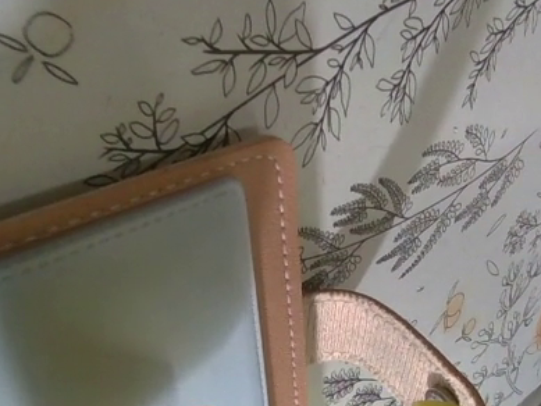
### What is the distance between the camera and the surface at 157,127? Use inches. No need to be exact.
Depth: 3 inches.

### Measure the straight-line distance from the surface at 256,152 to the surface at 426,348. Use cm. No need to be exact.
I'd say 5 centimeters.

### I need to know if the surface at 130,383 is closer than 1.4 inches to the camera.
no

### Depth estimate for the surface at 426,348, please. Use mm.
I'd estimate 105 millimeters.

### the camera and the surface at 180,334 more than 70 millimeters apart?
yes

